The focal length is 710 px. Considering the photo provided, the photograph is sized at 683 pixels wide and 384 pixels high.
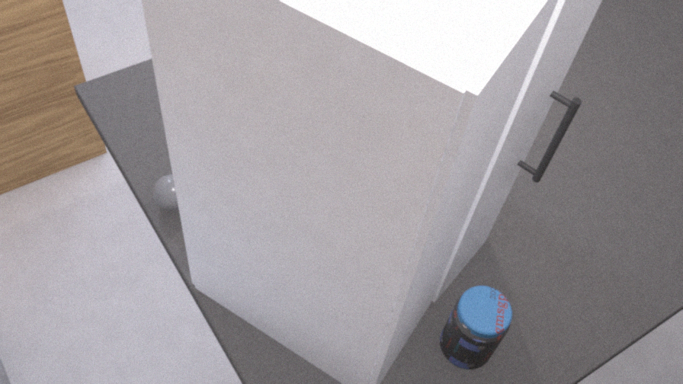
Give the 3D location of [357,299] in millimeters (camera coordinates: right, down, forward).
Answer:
(18, 118, 786)

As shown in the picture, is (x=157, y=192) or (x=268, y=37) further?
(x=157, y=192)

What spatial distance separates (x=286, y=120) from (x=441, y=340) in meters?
0.52

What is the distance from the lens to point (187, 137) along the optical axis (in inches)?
29.42

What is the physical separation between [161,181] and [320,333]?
36.9 centimetres

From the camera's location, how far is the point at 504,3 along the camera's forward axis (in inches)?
21.41

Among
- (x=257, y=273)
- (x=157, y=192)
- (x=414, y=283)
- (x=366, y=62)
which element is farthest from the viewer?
(x=157, y=192)

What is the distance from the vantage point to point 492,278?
1109mm

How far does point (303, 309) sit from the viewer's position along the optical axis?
0.89 m

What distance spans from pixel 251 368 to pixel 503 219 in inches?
18.87

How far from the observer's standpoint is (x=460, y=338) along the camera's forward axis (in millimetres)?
956

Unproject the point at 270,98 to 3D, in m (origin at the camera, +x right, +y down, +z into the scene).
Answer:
(-0.061, -0.081, 0.616)

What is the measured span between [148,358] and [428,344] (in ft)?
2.96

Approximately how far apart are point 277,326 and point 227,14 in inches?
20.61

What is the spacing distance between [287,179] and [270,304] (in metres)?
0.29

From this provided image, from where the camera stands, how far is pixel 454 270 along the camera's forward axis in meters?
1.05

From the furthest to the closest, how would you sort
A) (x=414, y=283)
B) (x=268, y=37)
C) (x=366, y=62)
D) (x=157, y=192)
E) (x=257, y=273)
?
(x=157, y=192) > (x=257, y=273) > (x=414, y=283) > (x=268, y=37) > (x=366, y=62)

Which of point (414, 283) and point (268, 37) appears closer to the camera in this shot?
point (268, 37)

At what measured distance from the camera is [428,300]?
1.02 m

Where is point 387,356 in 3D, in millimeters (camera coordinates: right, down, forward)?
(57, 204, 884)

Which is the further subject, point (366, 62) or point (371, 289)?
point (371, 289)

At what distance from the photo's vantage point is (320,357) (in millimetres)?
969

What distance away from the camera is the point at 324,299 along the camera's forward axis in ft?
2.74
